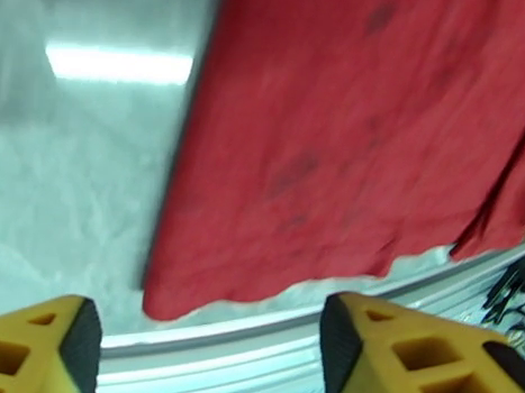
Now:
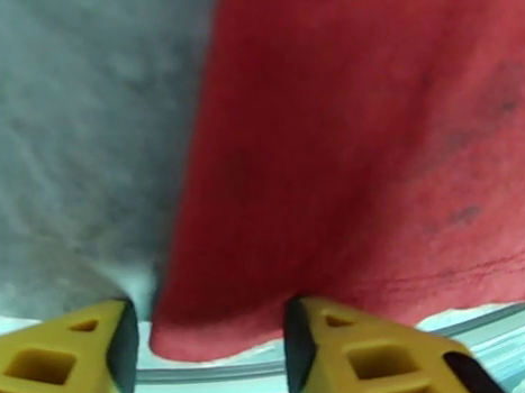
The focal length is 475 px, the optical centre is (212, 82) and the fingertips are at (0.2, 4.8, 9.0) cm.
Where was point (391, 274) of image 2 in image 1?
[264, 250]
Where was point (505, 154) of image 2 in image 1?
[315, 188]
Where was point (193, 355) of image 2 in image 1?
[168, 314]
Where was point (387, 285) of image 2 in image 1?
[263, 258]
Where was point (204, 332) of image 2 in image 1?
[174, 294]
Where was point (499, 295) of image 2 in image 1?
[340, 270]
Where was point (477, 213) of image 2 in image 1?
[307, 218]
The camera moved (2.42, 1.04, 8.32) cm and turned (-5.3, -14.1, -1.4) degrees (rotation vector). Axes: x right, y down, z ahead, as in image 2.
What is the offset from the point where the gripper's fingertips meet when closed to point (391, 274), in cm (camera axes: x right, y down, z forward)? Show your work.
Match in image 1: (264, 250)
Lens distortion: too large to triangulate
Depth ~ 8.5 cm
Right of the camera ~ 3.7 cm
Down from the camera ~ 3.9 cm
From the fingertips = (right, down, depth) - fingertips = (3.7, 3.9, 8.5) - (0.2, 4.8, 9.0) = (3.5, -0.9, -0.5) cm
Would closing now pinch that exact spot? maybe
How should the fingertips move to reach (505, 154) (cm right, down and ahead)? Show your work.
Match in image 1: (315, 188)
Lens distortion: too large to triangulate
Depth ~ 7.1 cm
Right of the camera ~ 5.2 cm
Down from the camera ~ 1.3 cm
From the fingertips = (right, down, depth) - fingertips = (5.2, 1.3, 7.1) - (0.2, 4.8, 9.0) = (5.0, -3.5, -1.9) cm
Would closing now pinch that exact spot? no
